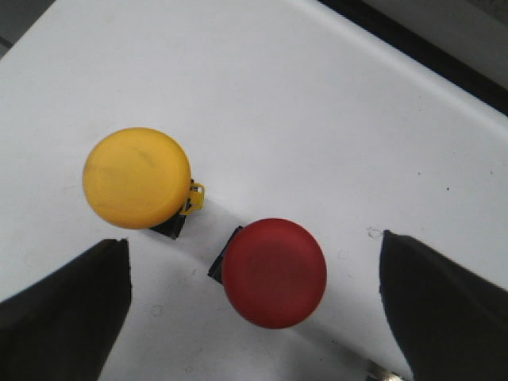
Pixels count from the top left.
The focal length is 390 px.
Which way must the yellow button @ (136, 174) move to reach the round red button @ (274, 266), left or right?

right

Looking from the yellow button @ (136, 174) in the image, is the round red button @ (274, 266) up or down?

down

Is the round red button @ (274, 266) too wide relative to a 5.3 centimeters gripper opening?

nope

